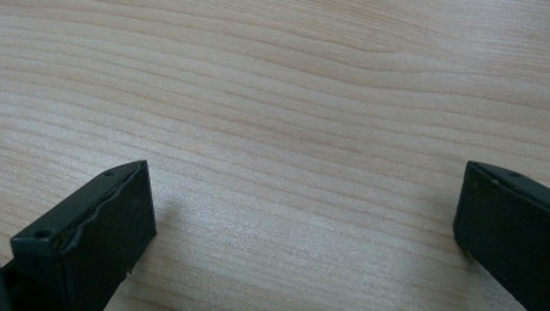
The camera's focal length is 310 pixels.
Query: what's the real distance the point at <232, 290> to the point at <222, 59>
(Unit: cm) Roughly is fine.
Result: Somewhere around 9 cm.
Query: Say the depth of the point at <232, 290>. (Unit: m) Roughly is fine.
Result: It's roughly 0.09 m from the lens.
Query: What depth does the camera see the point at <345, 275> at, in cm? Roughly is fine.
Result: The depth is 9 cm.
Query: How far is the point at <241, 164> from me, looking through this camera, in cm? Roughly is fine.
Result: Estimated at 10 cm.
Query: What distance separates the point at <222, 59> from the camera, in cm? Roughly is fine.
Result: 13 cm or so.
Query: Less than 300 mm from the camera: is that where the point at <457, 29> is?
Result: Yes
